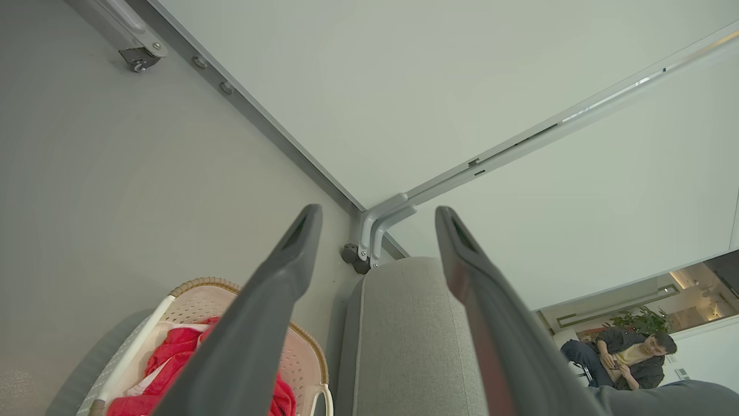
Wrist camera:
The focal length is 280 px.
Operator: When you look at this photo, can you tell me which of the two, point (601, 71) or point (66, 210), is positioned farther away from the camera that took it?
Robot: point (601, 71)
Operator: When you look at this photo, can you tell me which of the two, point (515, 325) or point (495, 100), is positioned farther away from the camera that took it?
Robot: point (495, 100)
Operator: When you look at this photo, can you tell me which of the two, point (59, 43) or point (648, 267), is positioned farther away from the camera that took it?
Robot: point (648, 267)
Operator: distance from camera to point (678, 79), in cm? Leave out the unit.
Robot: 68.4
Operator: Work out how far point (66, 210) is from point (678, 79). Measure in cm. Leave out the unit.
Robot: 132.2
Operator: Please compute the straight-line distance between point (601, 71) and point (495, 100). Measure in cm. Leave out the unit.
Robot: 25.9
